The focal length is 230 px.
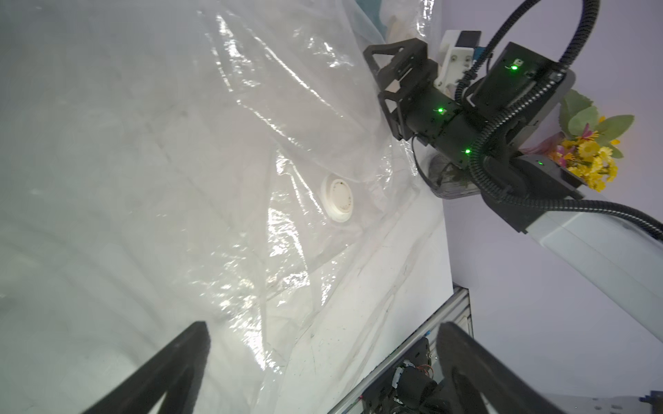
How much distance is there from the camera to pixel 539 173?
0.241 metres

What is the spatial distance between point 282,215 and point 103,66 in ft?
0.757

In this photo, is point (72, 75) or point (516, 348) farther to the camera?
point (516, 348)

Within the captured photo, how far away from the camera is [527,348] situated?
56.8cm

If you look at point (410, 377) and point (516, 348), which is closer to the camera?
point (410, 377)

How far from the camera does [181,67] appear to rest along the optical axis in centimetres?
25.8

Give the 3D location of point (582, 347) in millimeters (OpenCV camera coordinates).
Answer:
(533, 283, 485)

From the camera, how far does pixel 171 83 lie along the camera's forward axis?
0.828 ft

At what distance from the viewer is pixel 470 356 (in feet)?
0.261

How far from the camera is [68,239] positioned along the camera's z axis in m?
0.208

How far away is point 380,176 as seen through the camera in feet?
1.457

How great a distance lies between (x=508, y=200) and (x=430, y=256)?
335mm

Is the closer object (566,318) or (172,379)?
(172,379)

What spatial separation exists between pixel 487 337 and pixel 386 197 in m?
0.521

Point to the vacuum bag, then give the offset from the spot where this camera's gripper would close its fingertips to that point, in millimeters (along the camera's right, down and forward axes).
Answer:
(161, 144), offset (-177, -110, 153)

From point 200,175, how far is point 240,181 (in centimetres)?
4.5

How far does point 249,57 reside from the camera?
0.986 ft

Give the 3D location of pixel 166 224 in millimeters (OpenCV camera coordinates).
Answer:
(-174, 20, 250)
